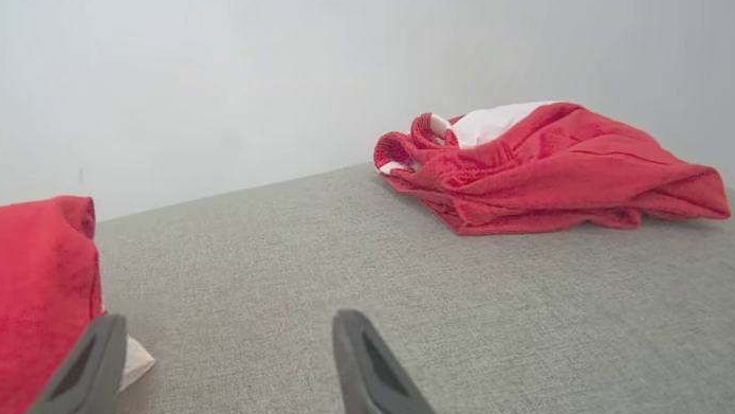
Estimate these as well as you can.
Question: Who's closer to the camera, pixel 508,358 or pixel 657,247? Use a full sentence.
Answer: Of pixel 508,358 and pixel 657,247, the one in front from the camera's view is pixel 508,358.

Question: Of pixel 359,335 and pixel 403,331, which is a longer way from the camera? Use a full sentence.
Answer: As for pixel 359,335 and pixel 403,331, the farther away is pixel 403,331.

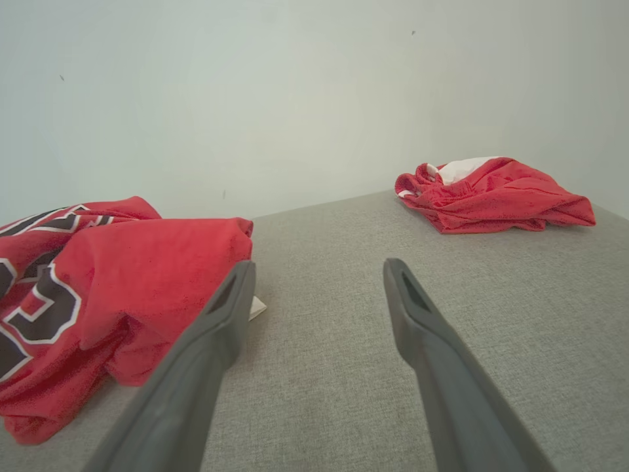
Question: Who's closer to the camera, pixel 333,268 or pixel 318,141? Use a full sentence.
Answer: Of pixel 333,268 and pixel 318,141, the one in front from the camera's view is pixel 333,268.

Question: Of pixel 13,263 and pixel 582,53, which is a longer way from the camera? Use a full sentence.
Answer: As for pixel 13,263 and pixel 582,53, the farther away is pixel 582,53.

